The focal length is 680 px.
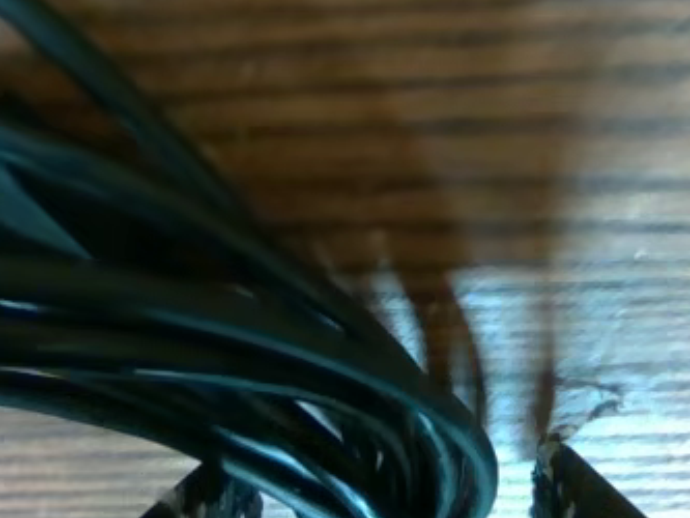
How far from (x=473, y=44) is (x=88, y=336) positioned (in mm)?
53

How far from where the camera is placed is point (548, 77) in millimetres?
70

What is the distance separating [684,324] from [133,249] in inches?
2.77

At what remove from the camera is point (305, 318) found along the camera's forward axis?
0.08 meters

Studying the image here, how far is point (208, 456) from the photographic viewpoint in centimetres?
8.8

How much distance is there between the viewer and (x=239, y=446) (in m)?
0.09

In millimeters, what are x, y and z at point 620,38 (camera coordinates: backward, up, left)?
(-67, 23, -29)

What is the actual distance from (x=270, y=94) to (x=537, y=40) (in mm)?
29

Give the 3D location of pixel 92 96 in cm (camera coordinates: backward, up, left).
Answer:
(-7.4, 1.8, 2.7)

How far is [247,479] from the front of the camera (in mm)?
89

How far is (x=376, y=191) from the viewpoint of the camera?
7.9 centimetres

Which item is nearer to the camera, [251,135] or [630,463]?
[251,135]

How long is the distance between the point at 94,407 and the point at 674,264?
76 millimetres

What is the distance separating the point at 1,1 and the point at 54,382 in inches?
1.80

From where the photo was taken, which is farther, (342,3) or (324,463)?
(324,463)

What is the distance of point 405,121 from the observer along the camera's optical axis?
74mm

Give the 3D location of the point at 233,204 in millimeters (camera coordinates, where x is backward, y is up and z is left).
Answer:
(-80, 6, 13)

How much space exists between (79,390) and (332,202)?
0.04 meters

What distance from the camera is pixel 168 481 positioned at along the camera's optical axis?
0.355ft

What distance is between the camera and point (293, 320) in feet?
0.26

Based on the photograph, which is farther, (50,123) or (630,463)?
(630,463)
